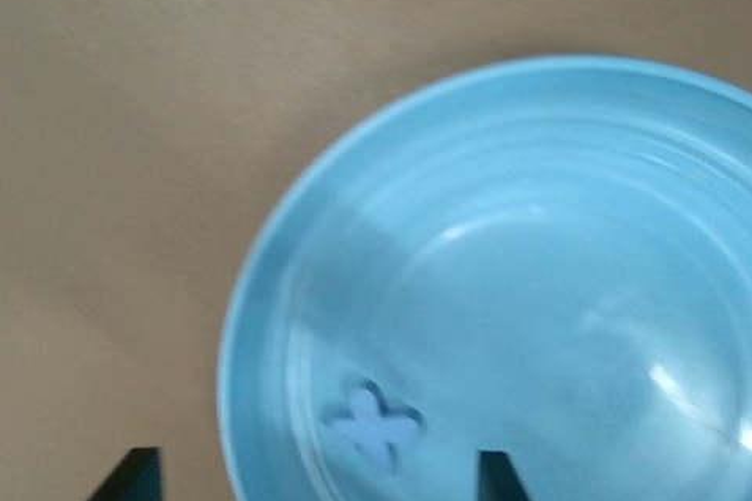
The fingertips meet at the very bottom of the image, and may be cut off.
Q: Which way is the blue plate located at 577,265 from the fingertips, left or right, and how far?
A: 0.079 m right.
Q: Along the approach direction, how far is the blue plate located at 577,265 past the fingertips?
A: Around 0.030 m.
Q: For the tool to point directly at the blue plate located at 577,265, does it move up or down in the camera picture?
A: Up.
